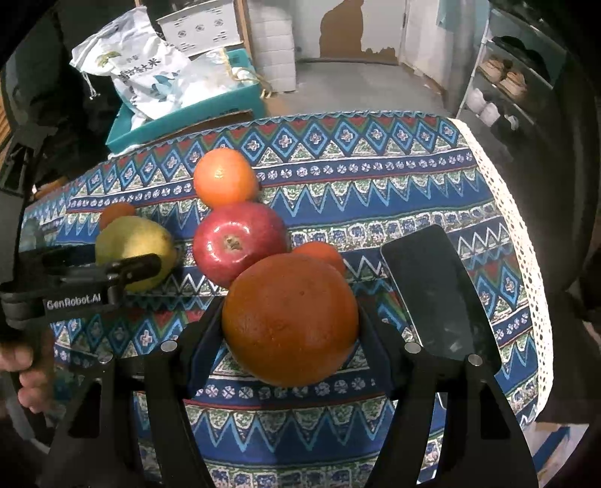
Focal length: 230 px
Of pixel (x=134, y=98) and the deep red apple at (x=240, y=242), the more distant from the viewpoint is pixel (x=134, y=98).
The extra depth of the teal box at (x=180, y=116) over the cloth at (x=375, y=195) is 13.8 cm.
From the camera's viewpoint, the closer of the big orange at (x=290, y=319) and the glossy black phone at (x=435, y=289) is the big orange.
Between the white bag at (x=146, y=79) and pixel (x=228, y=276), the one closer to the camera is pixel (x=228, y=276).
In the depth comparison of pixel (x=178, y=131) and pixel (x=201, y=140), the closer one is pixel (x=201, y=140).
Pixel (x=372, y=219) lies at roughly 21.1 cm from the camera.
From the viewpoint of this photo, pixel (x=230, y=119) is 40.6 cm away.
